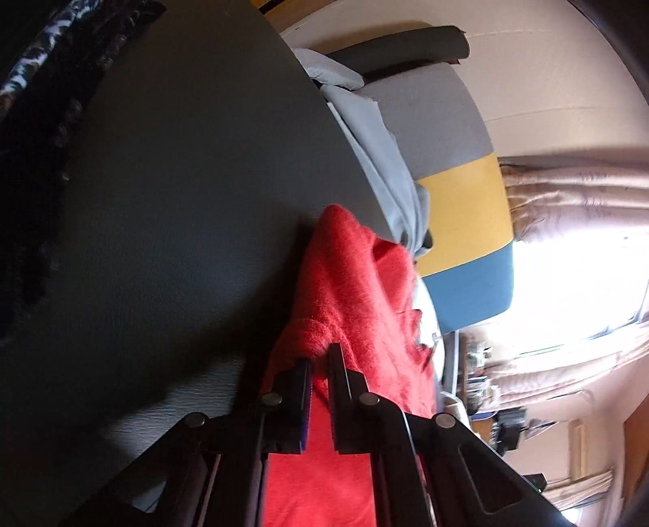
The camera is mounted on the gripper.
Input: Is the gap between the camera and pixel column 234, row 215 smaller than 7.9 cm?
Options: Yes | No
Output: No
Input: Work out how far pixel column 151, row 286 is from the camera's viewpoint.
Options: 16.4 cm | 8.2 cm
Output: 8.2 cm
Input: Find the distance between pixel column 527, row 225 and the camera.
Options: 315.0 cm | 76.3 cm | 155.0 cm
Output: 76.3 cm
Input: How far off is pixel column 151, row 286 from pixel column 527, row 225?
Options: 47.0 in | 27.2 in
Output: 47.0 in
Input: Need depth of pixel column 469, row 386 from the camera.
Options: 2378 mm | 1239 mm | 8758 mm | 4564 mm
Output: 1239 mm
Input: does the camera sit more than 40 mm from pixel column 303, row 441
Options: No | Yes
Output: Yes
